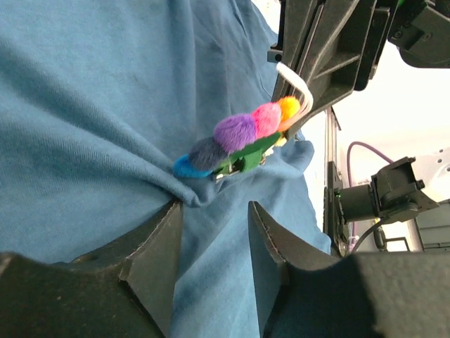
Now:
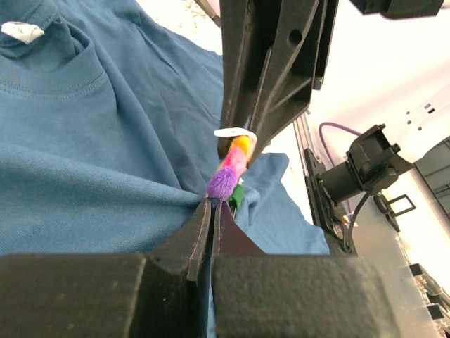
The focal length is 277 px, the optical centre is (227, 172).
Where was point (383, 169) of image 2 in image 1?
[404, 202]
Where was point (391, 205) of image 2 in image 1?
[388, 243]
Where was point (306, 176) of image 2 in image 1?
[326, 187]
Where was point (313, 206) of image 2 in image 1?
[326, 217]
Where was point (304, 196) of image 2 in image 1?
[320, 203]
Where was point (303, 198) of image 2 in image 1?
[319, 205]
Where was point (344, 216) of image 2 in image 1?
[349, 237]
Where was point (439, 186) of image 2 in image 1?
[430, 243]
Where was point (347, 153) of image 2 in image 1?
[373, 177]
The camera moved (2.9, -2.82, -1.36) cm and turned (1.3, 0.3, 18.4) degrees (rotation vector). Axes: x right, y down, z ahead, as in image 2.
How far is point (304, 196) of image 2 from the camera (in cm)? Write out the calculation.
In image 1: (320, 203)
Lens distortion: small
Corrected for the turn = (320, 203) rotated by (-1.3, -0.3, -18.4) degrees = (325, 178)
Disparity in x = 325 - 304 = 21 px
Pixels from centre = 325 - 227 = 98 px
Depth = (focal length * move right - pixels from centre * move ahead) / disparity = (277 * 2.9 - 98 * (-1.36)) / 21 = (803.3 - (-133.28)) / 21 = 936.58 / 21 = 44.6 cm
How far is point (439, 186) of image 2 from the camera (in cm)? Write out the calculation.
In image 1: (430, 243)
Lens distortion: small
Corrected for the turn = (430, 243) rotated by (-1.3, -0.3, -18.4) degrees = (441, 182)
Disparity in y = 182 - 186 = -4 px, too small to triangulate
Depth by eye ~ 225.9 cm
